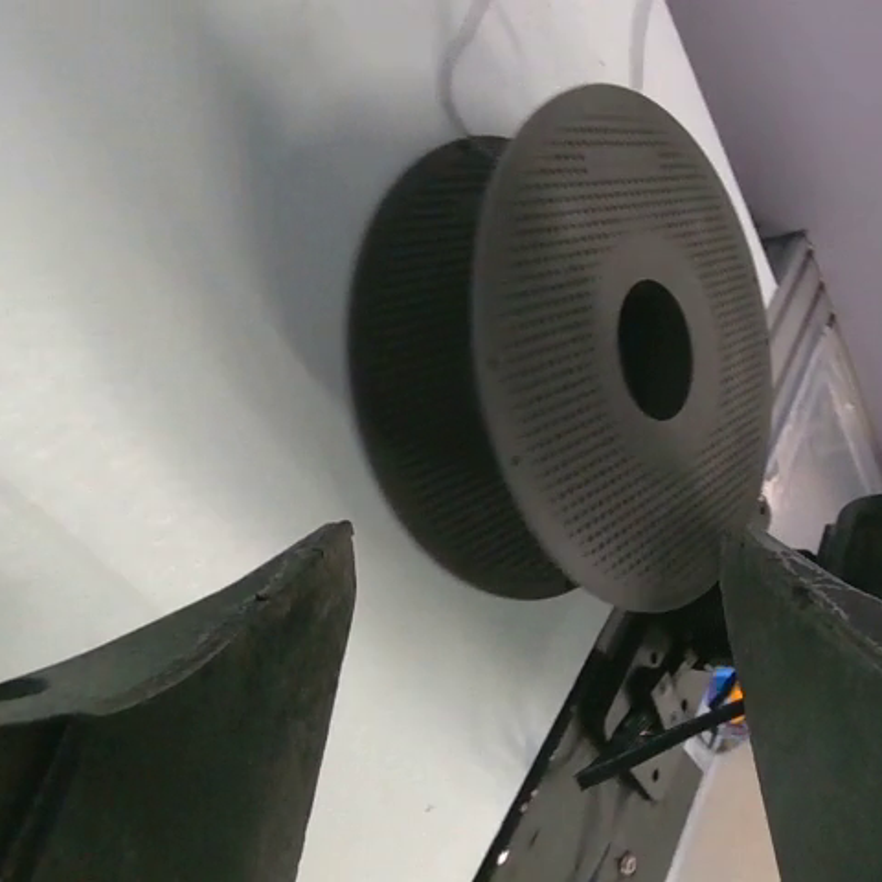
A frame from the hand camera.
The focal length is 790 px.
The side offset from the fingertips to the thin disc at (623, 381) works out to 3 cm to the right.
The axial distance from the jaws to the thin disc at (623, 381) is 12 cm.
